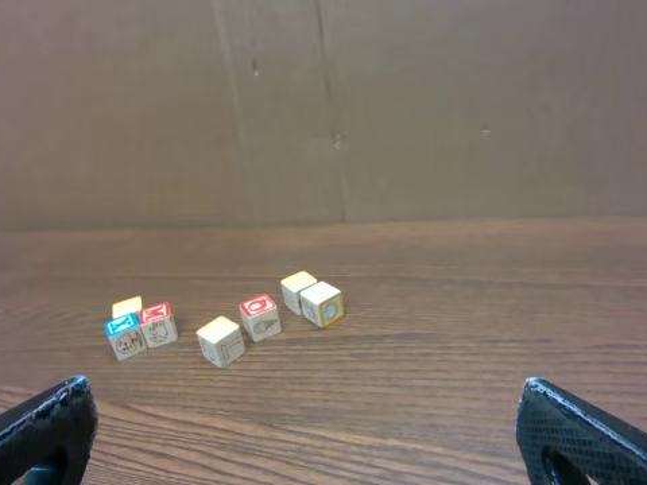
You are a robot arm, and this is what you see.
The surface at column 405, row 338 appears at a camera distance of 398 mm.
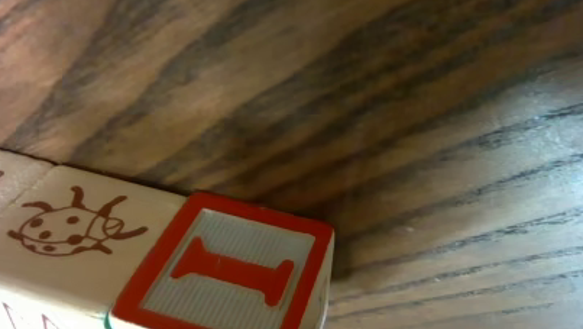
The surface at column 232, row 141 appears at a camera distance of 85 mm.
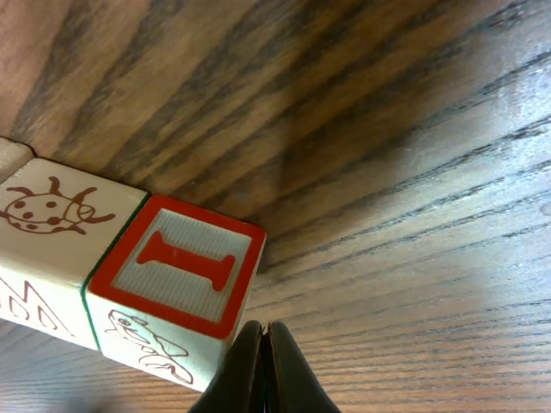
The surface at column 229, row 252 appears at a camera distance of 83 mm.
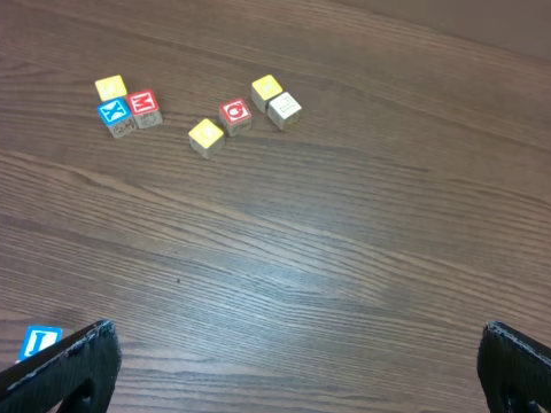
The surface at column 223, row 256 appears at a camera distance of 421 mm.
